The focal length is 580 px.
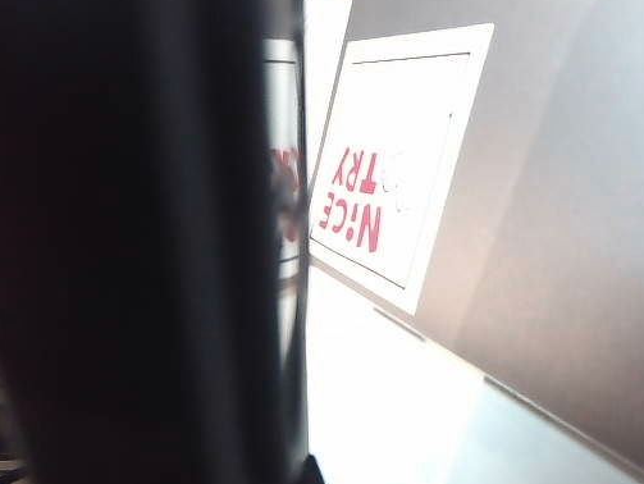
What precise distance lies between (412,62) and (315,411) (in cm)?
16.1

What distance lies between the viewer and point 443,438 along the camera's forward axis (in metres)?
0.19

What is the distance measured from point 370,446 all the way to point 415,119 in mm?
127

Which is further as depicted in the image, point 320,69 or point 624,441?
point 320,69

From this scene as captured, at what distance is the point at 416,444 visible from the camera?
20.5cm

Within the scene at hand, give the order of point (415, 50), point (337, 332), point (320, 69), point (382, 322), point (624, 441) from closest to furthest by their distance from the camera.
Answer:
point (624, 441) < point (415, 50) < point (382, 322) < point (337, 332) < point (320, 69)

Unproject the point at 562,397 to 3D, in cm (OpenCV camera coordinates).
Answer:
(5.6, 3.6, 13.3)

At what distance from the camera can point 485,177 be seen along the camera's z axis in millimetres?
165

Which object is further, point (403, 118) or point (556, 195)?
point (403, 118)

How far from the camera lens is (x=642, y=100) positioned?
126mm

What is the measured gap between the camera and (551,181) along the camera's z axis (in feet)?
0.47

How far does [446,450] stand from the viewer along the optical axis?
0.19 m

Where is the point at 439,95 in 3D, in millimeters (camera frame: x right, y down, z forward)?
(38, -47, 189)

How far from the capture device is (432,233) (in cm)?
18.3

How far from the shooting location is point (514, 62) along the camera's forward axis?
162 mm

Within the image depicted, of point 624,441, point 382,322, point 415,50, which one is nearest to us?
point 624,441

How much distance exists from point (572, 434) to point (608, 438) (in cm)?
3.0

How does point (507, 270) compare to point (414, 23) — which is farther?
point (414, 23)

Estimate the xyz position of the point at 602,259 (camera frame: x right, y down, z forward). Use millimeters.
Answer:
(62, 4, 129)

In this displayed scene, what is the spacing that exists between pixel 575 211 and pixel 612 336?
0.099 ft

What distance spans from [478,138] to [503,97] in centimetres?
1.3

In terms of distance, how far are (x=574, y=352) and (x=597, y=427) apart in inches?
0.65

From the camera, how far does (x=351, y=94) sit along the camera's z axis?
0.24 m
